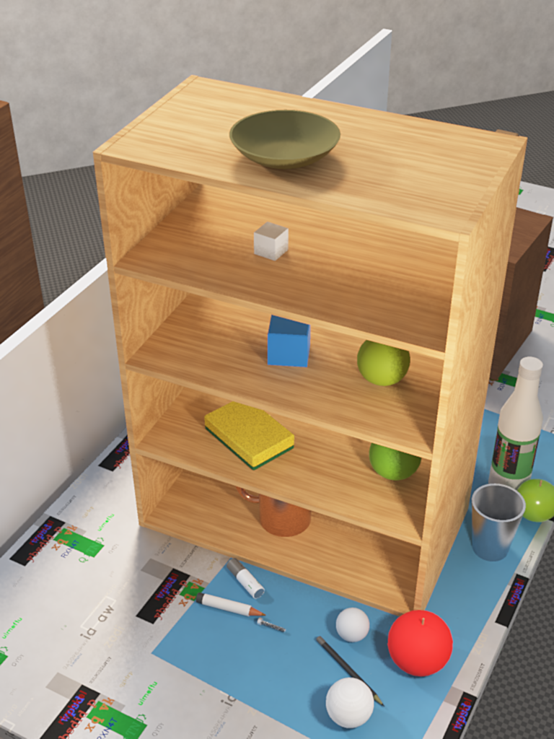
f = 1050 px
| the marker at [227, 605] camera distance (cm) | 138 |
| camera range to the bolt at [268, 624] (cm) | 136 |
| spatial distance the bolt at [268, 624] to the block at [288, 342] (cm) | 37 |
| the block at [288, 342] depth (cm) | 129 |
